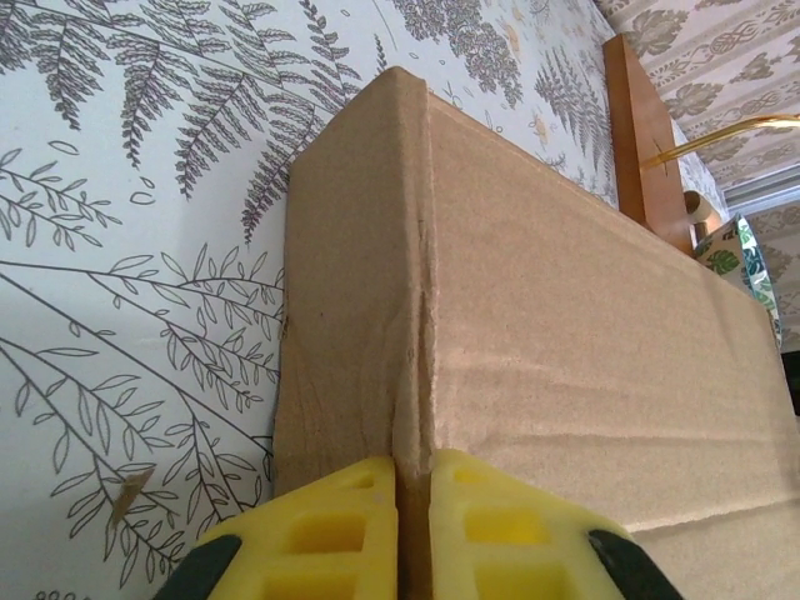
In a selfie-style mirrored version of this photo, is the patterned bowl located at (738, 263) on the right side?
No
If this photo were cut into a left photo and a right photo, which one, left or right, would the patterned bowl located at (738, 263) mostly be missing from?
Left
